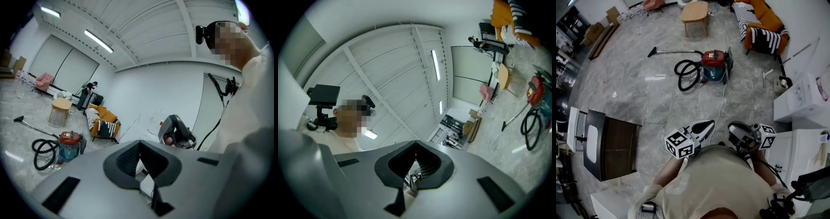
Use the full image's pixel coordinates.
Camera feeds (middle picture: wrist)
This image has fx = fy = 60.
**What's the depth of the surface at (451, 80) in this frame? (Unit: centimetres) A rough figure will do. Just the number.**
368

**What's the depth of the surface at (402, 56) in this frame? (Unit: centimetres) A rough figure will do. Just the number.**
154

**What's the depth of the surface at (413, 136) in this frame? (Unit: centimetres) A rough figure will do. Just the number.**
356

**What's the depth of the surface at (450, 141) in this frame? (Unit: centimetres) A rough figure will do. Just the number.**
630

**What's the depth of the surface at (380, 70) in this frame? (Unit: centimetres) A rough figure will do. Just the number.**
135

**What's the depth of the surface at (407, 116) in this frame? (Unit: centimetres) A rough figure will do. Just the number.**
264

